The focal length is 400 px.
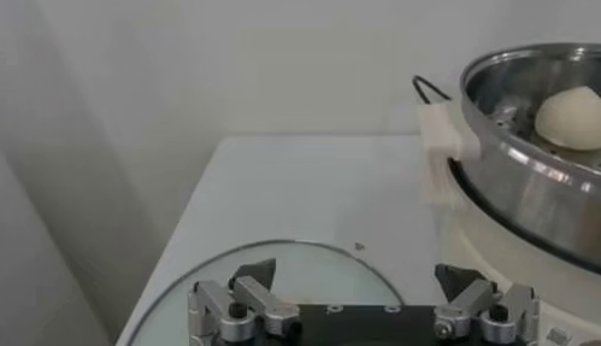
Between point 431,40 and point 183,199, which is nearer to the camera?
point 431,40

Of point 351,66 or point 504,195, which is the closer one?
point 504,195

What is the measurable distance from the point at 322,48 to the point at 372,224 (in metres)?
0.294

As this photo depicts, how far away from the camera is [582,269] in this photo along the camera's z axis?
9.75 inches

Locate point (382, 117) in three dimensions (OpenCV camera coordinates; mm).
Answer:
(144, -97, 686)

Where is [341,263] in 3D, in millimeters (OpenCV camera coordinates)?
(49, 106, 465)

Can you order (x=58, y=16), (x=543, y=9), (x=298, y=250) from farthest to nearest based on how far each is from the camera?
(x=58, y=16), (x=543, y=9), (x=298, y=250)

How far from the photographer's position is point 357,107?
0.680 m

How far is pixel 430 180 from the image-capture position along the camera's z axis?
36.0 centimetres

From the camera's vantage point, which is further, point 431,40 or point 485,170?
point 431,40

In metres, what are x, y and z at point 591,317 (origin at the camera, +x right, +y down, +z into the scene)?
(0.216, 0.107, 0.273)

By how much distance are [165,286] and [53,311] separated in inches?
15.55

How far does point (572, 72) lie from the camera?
16.00 inches

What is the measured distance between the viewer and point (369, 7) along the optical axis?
587 millimetres

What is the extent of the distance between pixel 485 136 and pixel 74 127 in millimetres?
719

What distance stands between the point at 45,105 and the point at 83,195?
0.646 ft

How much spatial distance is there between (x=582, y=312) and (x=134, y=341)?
40.9cm

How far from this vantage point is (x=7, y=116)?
74.9cm

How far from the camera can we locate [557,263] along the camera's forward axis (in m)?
0.263

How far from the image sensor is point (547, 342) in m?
0.305

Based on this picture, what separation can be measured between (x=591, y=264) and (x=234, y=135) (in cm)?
58.9

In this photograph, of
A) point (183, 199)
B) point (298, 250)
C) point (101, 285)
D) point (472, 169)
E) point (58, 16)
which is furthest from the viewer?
point (101, 285)

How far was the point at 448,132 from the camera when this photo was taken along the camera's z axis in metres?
0.323
